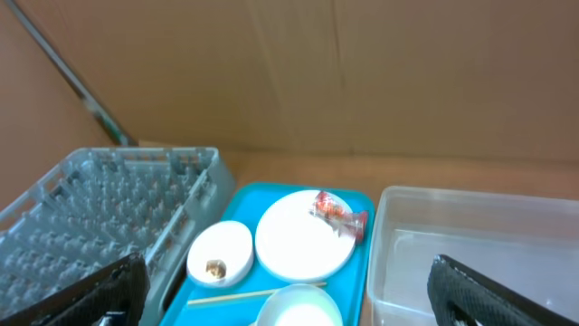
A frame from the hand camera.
(1) Please tell me whether point (181, 129) or point (393, 238) is farther from the camera.
Solution: Point (181, 129).
(2) depth from camera for point (152, 240)
I need it in m.
Solution: 0.618 m.
(3) How far away from the viewer does point (554, 280) sit? I need it in m.
Solution: 0.392 m.
(4) From the camera's point of view, is point (194, 101) more than 1.8 m away? True or false?
Solution: False.
(5) What's the length of the vector from point (152, 240) to point (194, 101)? I need it in m.
Solution: 0.342 m.
(6) How far does the camera sit from point (194, 285)? I need it in m.
Solution: 0.522 m.
